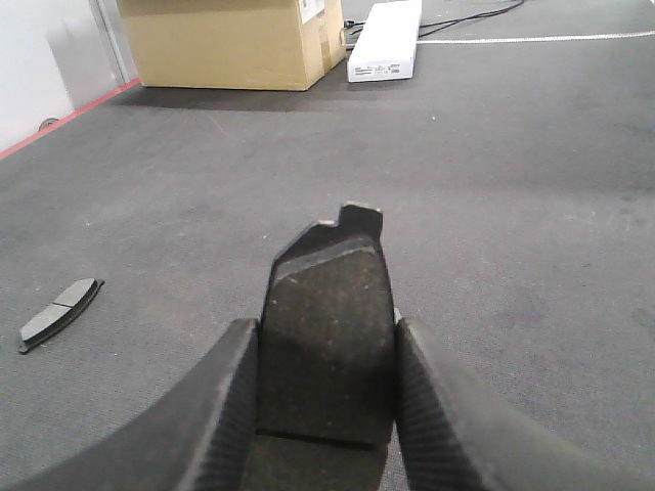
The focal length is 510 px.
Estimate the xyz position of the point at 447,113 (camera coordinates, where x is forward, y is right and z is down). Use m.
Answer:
(0.924, 0.221, -0.213)

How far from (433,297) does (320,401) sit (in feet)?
1.416

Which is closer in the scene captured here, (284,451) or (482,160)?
(284,451)

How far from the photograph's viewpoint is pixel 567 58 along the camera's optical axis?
3.539ft

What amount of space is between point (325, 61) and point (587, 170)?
680mm

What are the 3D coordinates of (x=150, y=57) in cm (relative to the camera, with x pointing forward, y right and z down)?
(122.3, -42.1, -41.4)

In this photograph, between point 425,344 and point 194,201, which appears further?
point 194,201

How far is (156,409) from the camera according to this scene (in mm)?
81

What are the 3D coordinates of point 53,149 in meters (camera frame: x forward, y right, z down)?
(1.016, -0.543, -0.159)

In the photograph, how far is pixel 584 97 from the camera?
0.905 m

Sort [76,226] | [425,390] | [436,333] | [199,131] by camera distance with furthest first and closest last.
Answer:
[199,131] > [76,226] > [436,333] > [425,390]

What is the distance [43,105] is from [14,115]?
77mm

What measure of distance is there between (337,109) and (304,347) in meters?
0.931

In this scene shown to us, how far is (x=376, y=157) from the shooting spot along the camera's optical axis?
0.811 meters

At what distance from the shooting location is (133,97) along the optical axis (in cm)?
124.1

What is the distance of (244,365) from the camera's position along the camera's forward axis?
0.100 metres

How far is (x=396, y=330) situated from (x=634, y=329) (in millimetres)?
433

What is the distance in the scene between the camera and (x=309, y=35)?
1.090m

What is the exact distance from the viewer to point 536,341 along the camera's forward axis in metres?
0.463

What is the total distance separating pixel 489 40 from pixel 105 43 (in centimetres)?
97.5

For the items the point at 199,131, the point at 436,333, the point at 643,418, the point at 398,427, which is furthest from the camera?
the point at 199,131

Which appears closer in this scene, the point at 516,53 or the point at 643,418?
the point at 643,418

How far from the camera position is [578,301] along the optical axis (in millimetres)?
497
